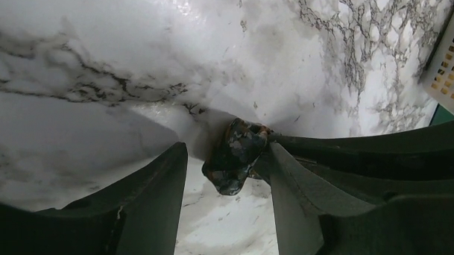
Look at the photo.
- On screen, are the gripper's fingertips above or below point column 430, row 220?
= above
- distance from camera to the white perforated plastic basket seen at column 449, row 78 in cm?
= 36.0
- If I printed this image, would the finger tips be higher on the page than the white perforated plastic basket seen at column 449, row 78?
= no
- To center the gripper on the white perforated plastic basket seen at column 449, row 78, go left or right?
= right
